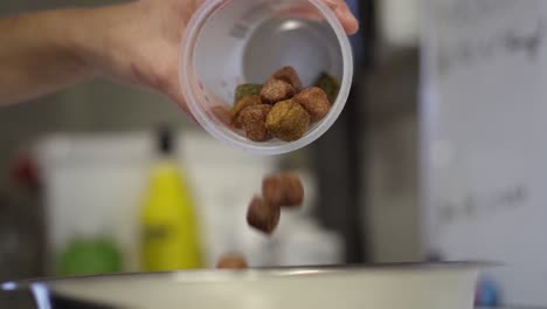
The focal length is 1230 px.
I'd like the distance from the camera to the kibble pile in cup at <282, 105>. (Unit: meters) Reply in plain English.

Around 0.602 m.

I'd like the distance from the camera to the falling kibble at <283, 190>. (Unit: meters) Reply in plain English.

Around 0.665 m.

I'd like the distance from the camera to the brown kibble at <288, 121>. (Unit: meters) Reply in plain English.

Around 0.595 m.

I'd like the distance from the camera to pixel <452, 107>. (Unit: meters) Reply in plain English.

Around 0.912 m.

